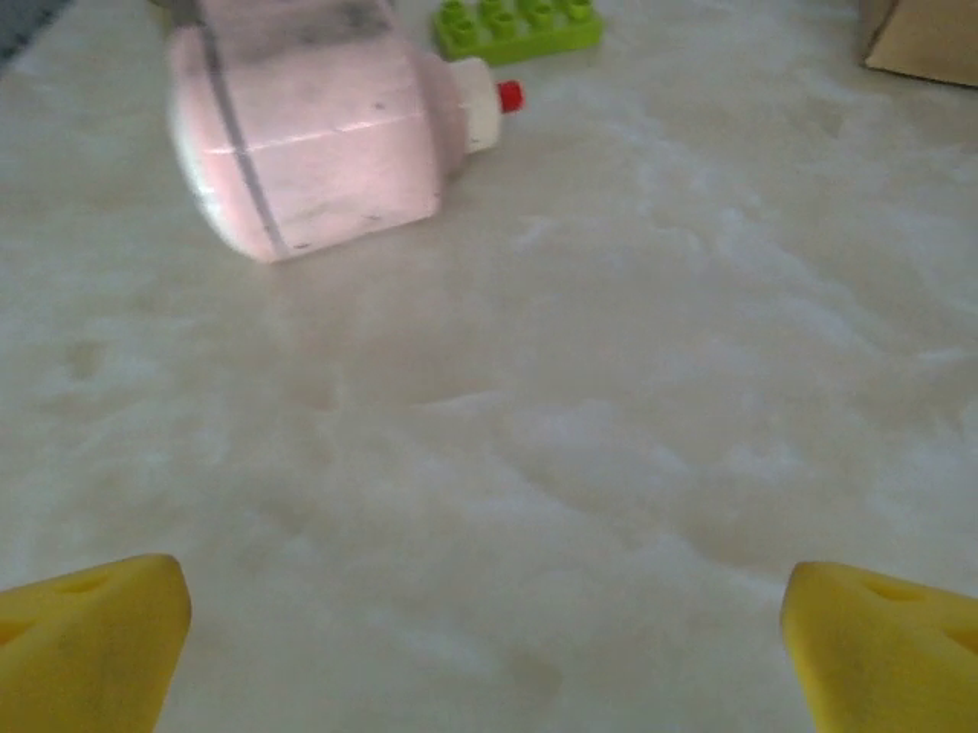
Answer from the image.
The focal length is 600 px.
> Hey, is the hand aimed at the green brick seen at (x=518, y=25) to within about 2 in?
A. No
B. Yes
A
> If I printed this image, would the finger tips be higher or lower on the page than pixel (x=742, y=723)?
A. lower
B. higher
B
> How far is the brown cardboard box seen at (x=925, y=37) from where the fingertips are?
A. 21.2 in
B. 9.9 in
B
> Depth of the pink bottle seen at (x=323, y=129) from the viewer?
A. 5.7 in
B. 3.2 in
A
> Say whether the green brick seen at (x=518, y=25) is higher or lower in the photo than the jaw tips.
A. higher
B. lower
A
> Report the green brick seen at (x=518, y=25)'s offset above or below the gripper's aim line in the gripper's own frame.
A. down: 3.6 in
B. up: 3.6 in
B
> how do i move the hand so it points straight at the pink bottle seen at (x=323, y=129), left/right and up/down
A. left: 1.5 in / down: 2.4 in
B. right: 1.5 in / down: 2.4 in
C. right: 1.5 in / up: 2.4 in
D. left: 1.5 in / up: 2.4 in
D
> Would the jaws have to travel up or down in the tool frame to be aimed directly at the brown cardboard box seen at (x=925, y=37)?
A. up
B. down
A
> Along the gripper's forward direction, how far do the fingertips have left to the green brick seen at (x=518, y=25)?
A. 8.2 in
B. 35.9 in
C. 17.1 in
A
